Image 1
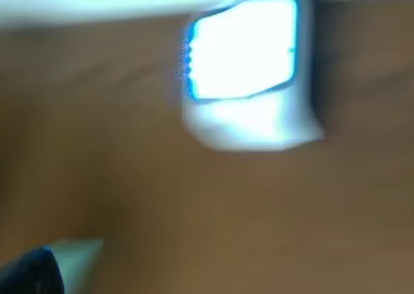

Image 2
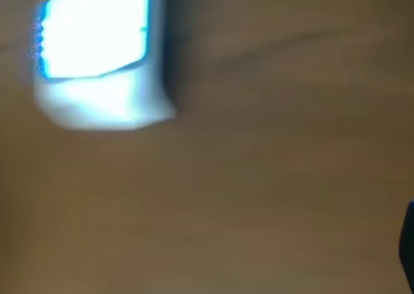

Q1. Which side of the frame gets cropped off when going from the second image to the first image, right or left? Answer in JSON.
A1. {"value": "right"}

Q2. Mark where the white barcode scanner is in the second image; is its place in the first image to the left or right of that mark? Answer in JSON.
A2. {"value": "right"}

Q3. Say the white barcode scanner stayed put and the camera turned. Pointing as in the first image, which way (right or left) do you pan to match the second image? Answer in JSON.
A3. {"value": "right"}

